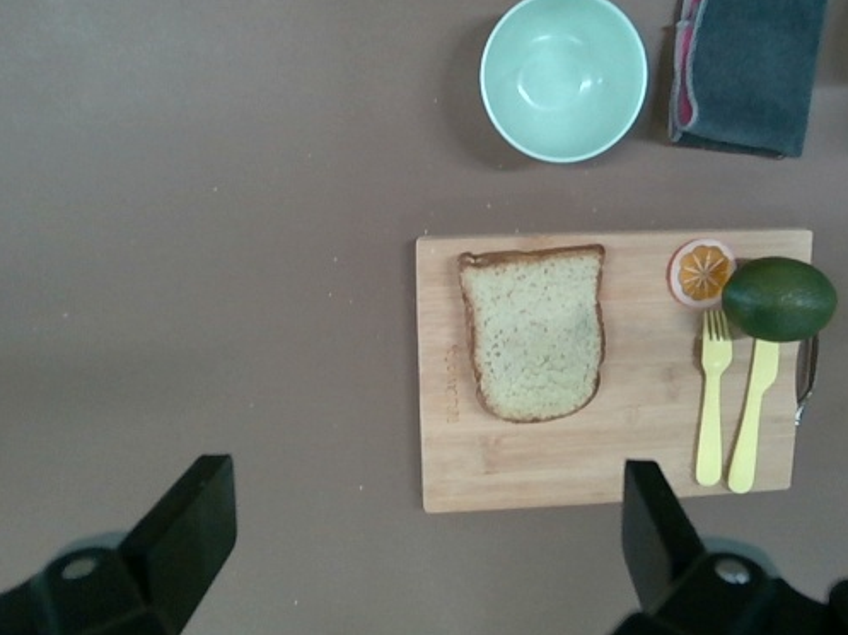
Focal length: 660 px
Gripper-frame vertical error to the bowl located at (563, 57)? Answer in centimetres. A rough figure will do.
Up: 15 centimetres
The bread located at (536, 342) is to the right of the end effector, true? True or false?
True
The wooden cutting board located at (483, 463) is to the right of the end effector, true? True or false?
True
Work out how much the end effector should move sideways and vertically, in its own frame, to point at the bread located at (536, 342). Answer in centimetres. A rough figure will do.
Right: 6 centimetres, down: 7 centimetres
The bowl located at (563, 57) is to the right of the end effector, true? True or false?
True
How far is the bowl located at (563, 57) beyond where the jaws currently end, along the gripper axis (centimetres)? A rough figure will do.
About 35 centimetres
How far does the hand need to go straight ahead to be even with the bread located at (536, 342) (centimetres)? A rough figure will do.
About 36 centimetres
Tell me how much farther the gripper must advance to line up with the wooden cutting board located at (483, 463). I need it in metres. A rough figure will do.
About 0.38 metres
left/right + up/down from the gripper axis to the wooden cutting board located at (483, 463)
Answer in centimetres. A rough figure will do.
Right: 2 centimetres, down: 18 centimetres
